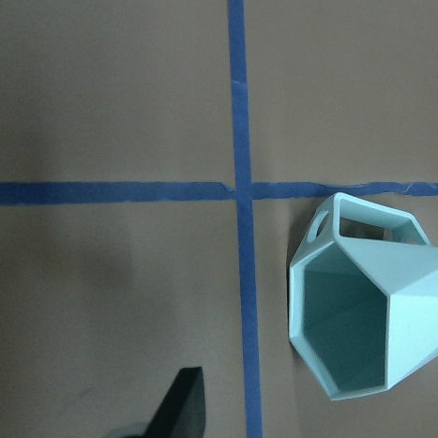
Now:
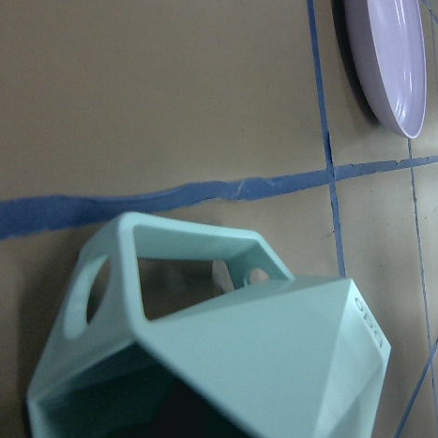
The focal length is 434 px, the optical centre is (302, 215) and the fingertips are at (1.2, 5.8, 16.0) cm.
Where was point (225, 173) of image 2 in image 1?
[399, 177]
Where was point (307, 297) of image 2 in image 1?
[432, 250]
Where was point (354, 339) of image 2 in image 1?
out of view
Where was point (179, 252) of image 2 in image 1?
[363, 218]
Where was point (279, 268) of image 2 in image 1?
[421, 237]
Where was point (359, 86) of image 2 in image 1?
out of view
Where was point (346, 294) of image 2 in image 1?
out of view
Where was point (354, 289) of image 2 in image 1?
out of view
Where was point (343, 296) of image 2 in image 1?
out of view
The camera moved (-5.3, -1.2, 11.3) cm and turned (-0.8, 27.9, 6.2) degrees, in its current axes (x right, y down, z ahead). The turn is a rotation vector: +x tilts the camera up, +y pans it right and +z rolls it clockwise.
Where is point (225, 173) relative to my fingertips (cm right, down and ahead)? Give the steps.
In image 1: (399, 177)
Lens distortion: small
Without the rotation = (399, 177) rotated by (0.8, -27.9, -6.2) degrees = (178, 172)
Disparity in x = 178 − 225 = -47 px
Pixels from centre = 178 − 302 = -124 px
Depth = (focal length × move right − pixels from centre × move ahead) ÷ disparity = (434 × (-5.3) − (-124) × 11.3) ÷ (-47) = (-2300.2 − (-1401.2)) ÷ (-47) = -899 ÷ (-47) = 19.1 cm
Right of the camera = (x − centre x) × depth ÷ focal length = (225 − 302) × 19.1 ÷ 434 = -3.4 cm
Down from the camera = (y − centre y) × depth ÷ focal length = (173 − 215) × 19.1 ÷ 434 = -1.8 cm
Offset = (right, down, depth) − fingertips = (-3.4, -1.8, 19.1) − (1.2, 5.8, 16.0) = (-4.6, -7.6, 3.1) cm
Would the fingertips close on that exact spot? no
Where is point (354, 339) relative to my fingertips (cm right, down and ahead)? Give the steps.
In image 1: out of view, so can't triangulate
Depth by eye ≈ 14.1 cm
Right of the camera = (x − centre x) × depth ÷ focal length = (354 − 302) × 14.1 ÷ 434 = 1.7 cm
Down from the camera = (y − centre y) × depth ÷ focal length = (339 − 215) × 14.1 ÷ 434 = 4.0 cm
Offset = (right, down, depth) − fingertips = (1.7, 4.0, 14.1) − (1.2, 5.8, 16.0) = (0.5, -1.8, -1.9) cm
Would the fingertips close on that exact spot? no
